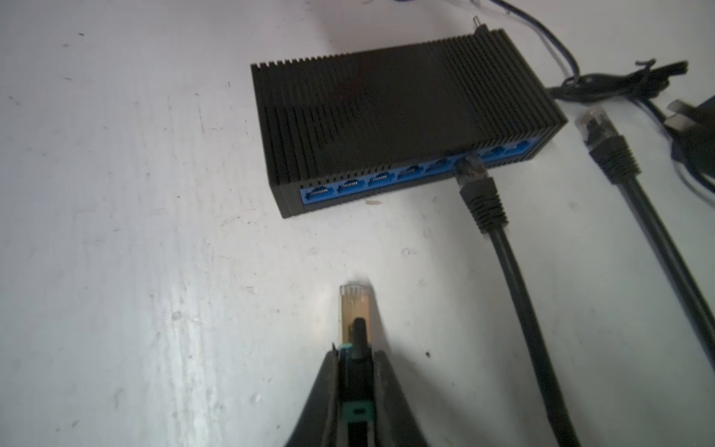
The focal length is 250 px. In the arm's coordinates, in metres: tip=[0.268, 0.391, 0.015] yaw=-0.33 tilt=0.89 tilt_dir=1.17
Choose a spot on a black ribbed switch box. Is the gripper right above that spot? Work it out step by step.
Black ribbed switch box: pixel (373, 120)
Where the gripper would land: (353, 363)
Offset right in the picture ≈ 0.009 m
Offset up in the picture ≈ 0.092 m
Picture right, in the arm's axes = (cos(yaw), sin(yaw)) = (cos(-0.33), sin(-0.33)) = (0.946, -0.324)
Picture up, in the arm's axes = (-sin(yaw), cos(yaw)) = (0.324, 0.946)
Move = offset right * picture right + offset up * picture up = 0.009 * (0.946, -0.324) + 0.092 * (0.324, 0.946) = (0.038, 0.084) m
Target = tip + move = (0.268, 0.391) + (0.038, 0.084) = (0.306, 0.475) m
Length of the move = sqrt(0.038^2 + 0.084^2) = 0.092 m
Lined up (within 0.02 m)? 0.092 >= 0.02, so no
